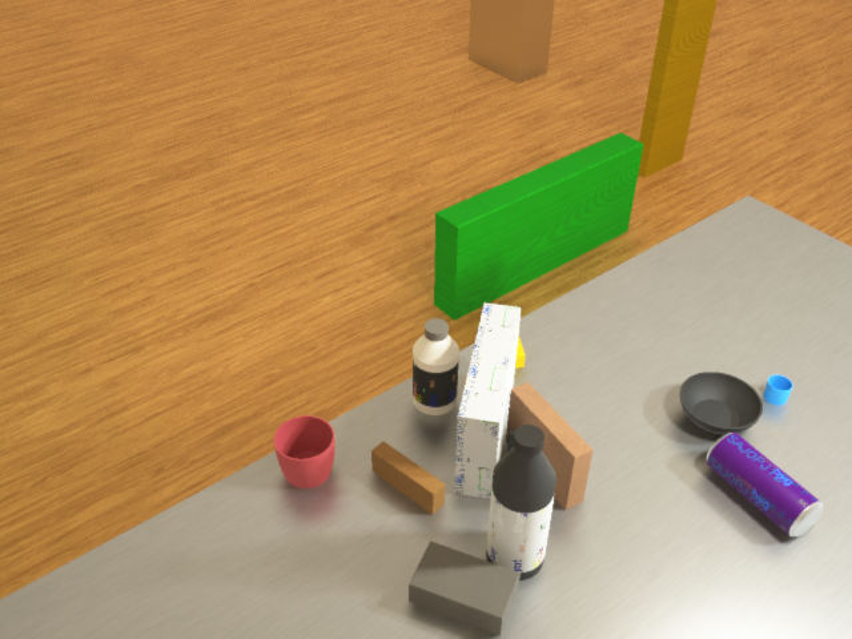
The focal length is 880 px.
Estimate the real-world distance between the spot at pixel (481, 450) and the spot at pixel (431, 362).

5.9 inches

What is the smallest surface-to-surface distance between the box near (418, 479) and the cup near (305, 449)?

1.7 inches

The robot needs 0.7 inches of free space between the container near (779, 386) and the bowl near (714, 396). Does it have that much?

yes

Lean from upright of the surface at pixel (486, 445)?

0 deg

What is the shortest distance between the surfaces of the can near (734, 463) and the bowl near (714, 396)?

0.4 inches

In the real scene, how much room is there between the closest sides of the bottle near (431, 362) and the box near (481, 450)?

0.9 inches

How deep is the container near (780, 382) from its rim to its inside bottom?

0.9 inches

